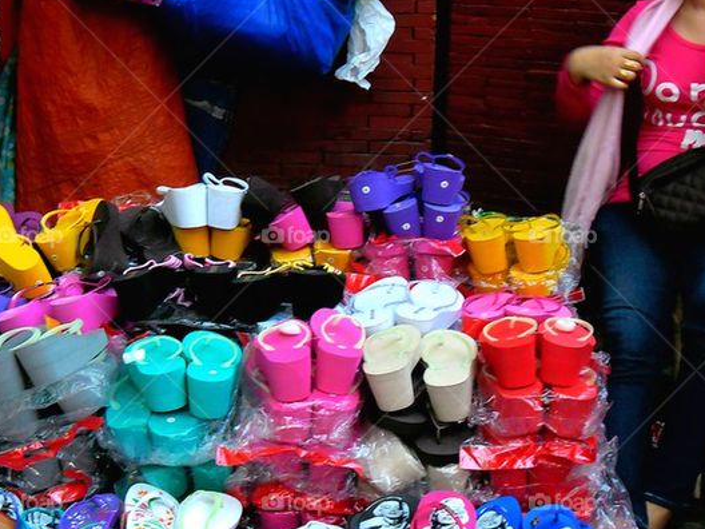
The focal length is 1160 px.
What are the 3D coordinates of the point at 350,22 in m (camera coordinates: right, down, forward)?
(-0.01, -0.84, 4.08)

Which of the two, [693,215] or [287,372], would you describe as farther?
[693,215]

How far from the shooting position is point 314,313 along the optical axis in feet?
10.6

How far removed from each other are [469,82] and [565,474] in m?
1.82

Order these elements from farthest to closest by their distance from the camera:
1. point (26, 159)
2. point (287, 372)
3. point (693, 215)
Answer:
1. point (26, 159)
2. point (693, 215)
3. point (287, 372)

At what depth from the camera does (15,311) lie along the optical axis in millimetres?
3148

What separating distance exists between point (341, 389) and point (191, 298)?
599 millimetres

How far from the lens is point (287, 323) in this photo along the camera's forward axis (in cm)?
304

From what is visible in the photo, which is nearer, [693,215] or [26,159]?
[693,215]

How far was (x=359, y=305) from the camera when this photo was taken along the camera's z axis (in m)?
3.32

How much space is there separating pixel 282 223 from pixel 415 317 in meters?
0.56

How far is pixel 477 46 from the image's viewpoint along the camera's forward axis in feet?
14.2

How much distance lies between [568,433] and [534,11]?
6.05 feet

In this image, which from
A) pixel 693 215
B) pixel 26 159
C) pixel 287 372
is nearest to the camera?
pixel 287 372

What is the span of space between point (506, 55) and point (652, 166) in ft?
3.18

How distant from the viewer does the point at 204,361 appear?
293 centimetres

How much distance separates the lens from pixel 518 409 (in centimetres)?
296

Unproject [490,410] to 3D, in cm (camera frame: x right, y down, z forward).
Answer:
(36, 38, 302)

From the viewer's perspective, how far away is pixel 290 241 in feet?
11.5

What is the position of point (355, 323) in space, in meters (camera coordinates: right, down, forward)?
(0.01, 0.16, 3.03)

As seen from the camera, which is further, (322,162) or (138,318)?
(322,162)

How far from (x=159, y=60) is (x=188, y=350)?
1400 mm

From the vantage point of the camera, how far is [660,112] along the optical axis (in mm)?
3552
